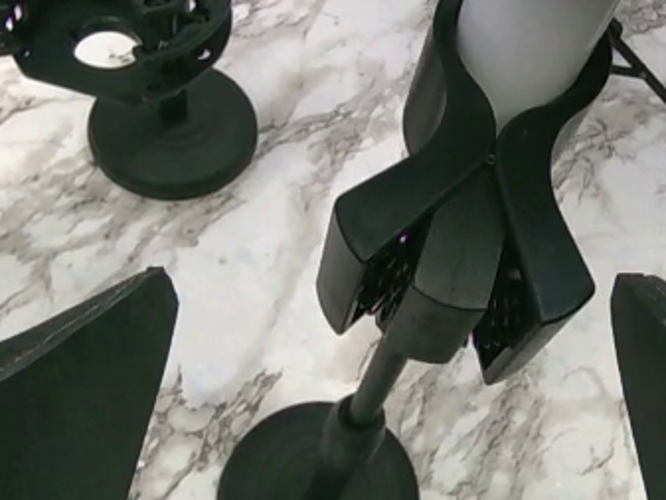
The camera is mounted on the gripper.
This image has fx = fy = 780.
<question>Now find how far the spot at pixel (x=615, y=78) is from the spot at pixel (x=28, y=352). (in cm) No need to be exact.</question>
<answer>Roughly 61 centimeters in a straight line.</answer>
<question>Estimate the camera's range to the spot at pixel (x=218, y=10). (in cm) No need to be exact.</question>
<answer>About 35 centimeters from the camera.</answer>
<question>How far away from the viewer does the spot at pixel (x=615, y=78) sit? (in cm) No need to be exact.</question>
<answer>Maybe 63 centimeters.</answer>
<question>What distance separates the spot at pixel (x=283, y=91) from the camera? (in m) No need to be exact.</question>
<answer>It's 0.57 meters away.</answer>
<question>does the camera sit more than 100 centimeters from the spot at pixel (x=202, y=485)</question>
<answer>Nope</answer>
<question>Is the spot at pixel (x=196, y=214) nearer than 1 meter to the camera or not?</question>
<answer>Yep</answer>
